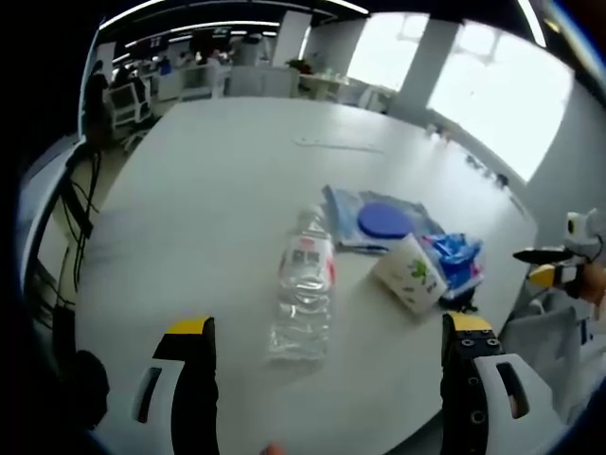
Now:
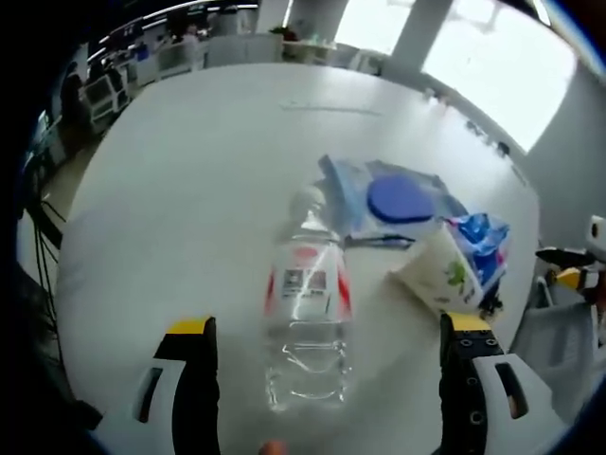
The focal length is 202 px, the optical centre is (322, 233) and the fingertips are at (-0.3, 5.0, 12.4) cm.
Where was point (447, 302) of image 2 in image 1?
[413, 292]
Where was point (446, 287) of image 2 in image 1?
[410, 278]
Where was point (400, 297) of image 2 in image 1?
[378, 289]
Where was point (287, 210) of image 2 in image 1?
[296, 222]
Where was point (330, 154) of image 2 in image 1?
[331, 185]
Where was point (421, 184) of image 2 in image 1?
[405, 210]
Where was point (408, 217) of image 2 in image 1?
[390, 234]
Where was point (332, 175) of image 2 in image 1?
[331, 200]
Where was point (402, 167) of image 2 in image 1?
[390, 196]
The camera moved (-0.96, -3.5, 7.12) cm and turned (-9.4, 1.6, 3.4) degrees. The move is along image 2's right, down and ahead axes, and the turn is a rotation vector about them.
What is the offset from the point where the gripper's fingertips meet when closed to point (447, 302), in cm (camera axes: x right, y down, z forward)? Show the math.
Match in image 1: (413, 292)
Lens distortion: too large to triangulate
Estimated depth ≈ 14.3 cm
Right of the camera ≈ 10.9 cm
Down from the camera ≈ 6.1 cm
From the fingertips = (right, down, depth) - fingertips = (10.9, 6.1, 14.3) - (-0.3, 5.0, 12.4) = (11.2, 1.1, 1.9) cm
Would the fingertips close on that exact spot? no
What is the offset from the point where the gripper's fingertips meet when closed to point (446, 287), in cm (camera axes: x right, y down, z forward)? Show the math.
Match in image 1: (410, 278)
Lens distortion: too large to triangulate
Estimated depth ≈ 14.1 cm
Right of the camera ≈ 10.4 cm
Down from the camera ≈ 4.6 cm
From the fingertips = (right, down, depth) - fingertips = (10.4, 4.6, 14.1) - (-0.3, 5.0, 12.4) = (10.7, -0.4, 1.7) cm
Would the fingertips close on that exact spot? no
